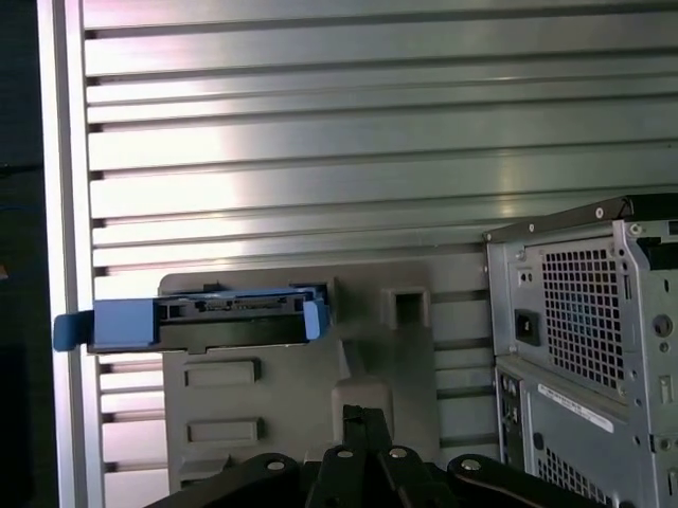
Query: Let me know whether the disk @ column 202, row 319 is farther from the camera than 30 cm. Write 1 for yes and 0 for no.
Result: 0
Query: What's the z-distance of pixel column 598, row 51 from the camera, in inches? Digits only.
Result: 14.1
